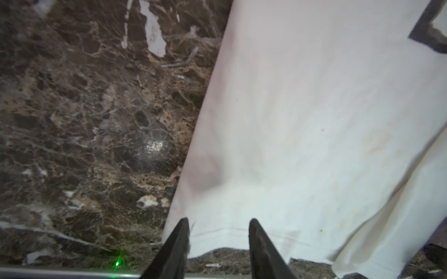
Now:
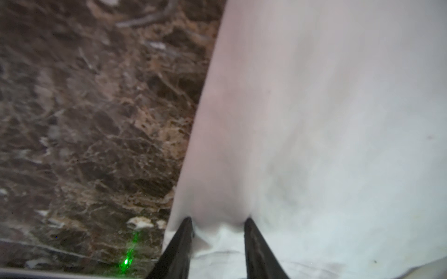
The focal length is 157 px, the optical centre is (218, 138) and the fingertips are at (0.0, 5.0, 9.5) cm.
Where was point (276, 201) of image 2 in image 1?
[246, 173]
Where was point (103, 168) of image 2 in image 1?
[131, 151]
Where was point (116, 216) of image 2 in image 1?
[130, 195]
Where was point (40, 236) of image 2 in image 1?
[56, 220]
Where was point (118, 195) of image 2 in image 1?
[136, 175]
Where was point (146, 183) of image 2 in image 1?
[159, 164]
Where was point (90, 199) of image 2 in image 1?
[113, 178]
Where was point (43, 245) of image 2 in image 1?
[54, 231]
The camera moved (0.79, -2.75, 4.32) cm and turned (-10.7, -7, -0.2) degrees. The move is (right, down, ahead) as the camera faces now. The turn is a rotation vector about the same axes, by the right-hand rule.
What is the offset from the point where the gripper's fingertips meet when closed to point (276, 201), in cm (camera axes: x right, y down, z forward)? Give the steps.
Match in image 1: (246, 173)
Lens distortion: small
With the camera's turn undone = (246, 173) rotated by (10.7, 7, 0.2) degrees = (265, 144)
Disparity in y = 144 - 201 = -57 px
Pixels from centre = 144 - 138 = 6 px
Depth = (focal length * move down - pixels from centre * move ahead) / disparity = (157 * (-2.75) - 6 * 4.32) / (-57) = (-431.75 - 25.92) / (-57) = -457.67 / (-57) = 8.0 cm
Right of the camera ~ 3.0 cm
Down from the camera ~ 3.0 cm
Offset = (right, down, depth) - fingertips = (3.0, 3.0, 8.0) - (0.0, 5.0, 9.5) = (3.0, -2.0, -1.5) cm
Would the fingertips close on that exact spot? no
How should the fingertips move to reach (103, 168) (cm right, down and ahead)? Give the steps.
Match in image 1: (131, 151)
Lens distortion: small
With the camera's turn undone = (131, 151) rotated by (10.7, 7, 0.2) degrees = (154, 121)
Disparity in x = 154 - 103 = 51 px
Pixels from centre = 154 - 218 = -64 px
Depth = (focal length * move right - pixels from centre * move ahead) / disparity = (157 * 0.79 - (-64) * 4.32) / 51 = (124.03 - (-276.48)) / 51 = 400.51 / 51 = 7.9 cm
Right of the camera = (x - centre x) * depth / focal length = (103 - 218) * 7.9 / 157 = -5.8 cm
Down from the camera = (y - centre y) * depth / focal length = (168 - 138) * 7.9 / 157 = 1.5 cm
Offset = (right, down, depth) - fingertips = (-5.8, 1.5, 7.9) - (0.0, 5.0, 9.5) = (-5.8, -3.5, -1.6) cm
Would the fingertips close on that exact spot? no
